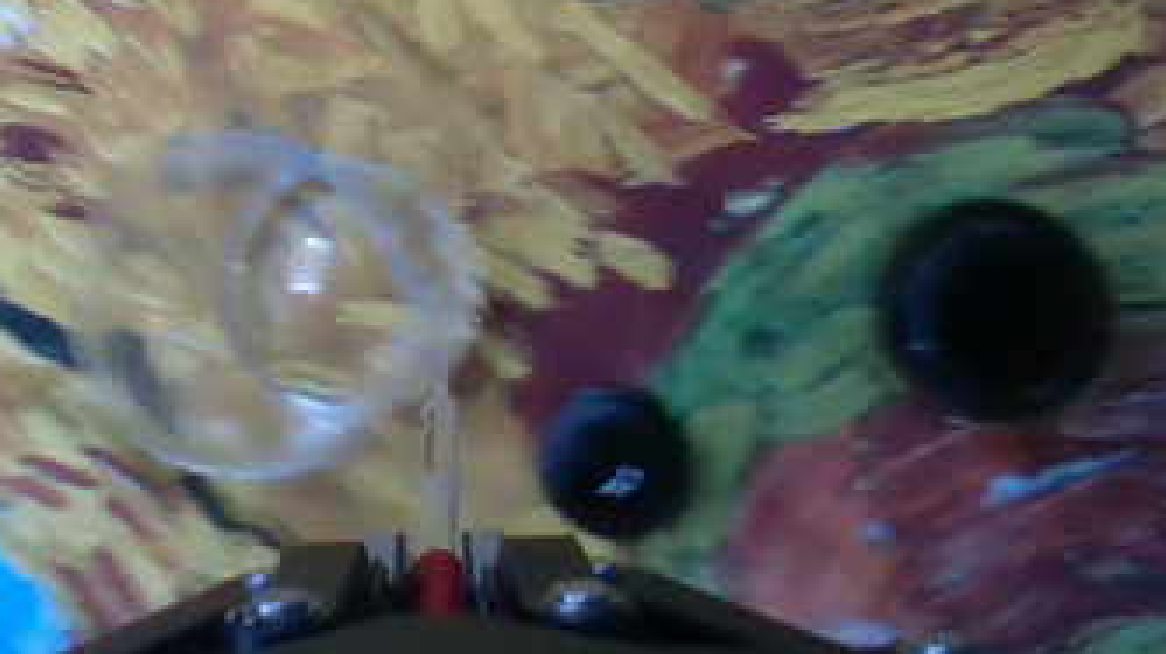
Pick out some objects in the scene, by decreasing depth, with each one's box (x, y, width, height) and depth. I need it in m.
- clear plastic cup: [77, 133, 399, 346], 0.496 m
- black round cap: [539, 388, 154, 154], 0.455 m
- black round cap: [879, 199, 234, 224], 0.362 m

